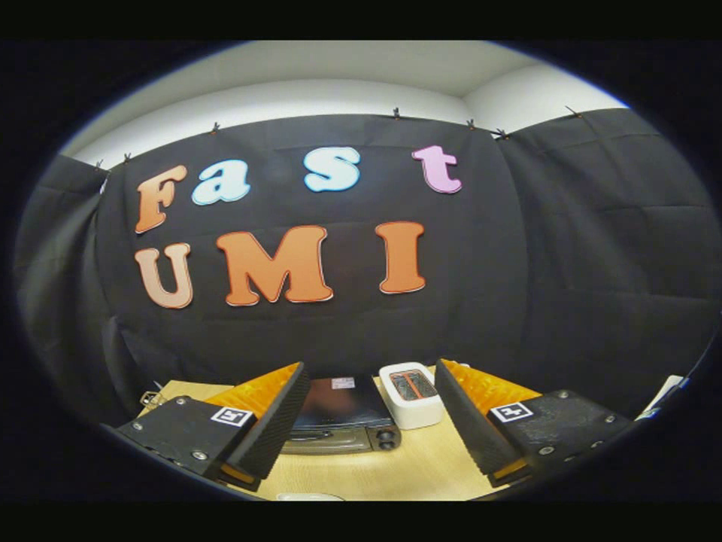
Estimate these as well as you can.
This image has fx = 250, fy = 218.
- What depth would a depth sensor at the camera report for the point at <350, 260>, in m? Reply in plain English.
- That's 0.788 metres.
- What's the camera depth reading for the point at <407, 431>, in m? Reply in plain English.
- It's roughly 0.444 metres from the lens.
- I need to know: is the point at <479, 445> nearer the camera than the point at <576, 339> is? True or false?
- true
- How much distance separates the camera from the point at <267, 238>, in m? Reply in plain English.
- Close to 0.738 metres.
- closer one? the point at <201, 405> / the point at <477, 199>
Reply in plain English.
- The point at <201, 405> sits closer.
